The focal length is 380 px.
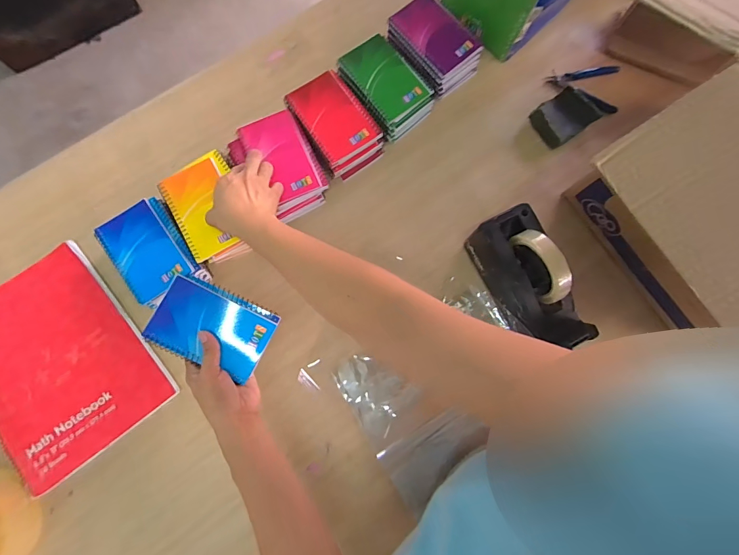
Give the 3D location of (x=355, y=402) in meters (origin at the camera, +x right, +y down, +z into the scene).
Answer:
(-0.021, 0.179, 0.549)

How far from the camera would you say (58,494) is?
1.689 feet

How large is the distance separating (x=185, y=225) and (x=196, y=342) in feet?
0.577

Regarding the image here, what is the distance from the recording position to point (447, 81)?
609 millimetres

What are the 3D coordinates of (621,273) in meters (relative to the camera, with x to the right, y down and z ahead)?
(0.381, -0.007, 0.581)

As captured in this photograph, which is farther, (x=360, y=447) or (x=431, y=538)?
(x=360, y=447)

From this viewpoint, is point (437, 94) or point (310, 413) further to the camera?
point (437, 94)

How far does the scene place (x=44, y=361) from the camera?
0.535m

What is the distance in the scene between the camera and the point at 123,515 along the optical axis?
0.526 meters

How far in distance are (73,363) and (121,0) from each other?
195.9 cm

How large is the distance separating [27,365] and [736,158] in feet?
2.765

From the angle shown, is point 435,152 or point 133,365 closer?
point 133,365

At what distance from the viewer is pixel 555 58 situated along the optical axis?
26.84 inches

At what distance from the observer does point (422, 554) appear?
10.55 inches

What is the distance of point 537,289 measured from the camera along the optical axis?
0.535 metres

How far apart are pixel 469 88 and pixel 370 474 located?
0.620 m

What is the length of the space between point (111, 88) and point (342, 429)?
73.29 inches

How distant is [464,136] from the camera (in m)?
0.628

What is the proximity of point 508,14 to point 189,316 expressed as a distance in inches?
25.46

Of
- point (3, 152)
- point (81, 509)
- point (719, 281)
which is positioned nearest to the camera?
point (719, 281)

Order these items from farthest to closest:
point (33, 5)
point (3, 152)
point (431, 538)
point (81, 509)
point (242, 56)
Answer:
point (3, 152) → point (33, 5) → point (242, 56) → point (81, 509) → point (431, 538)

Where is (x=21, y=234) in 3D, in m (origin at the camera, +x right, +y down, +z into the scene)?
(-0.532, -0.066, 0.587)

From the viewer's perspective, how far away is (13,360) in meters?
0.536
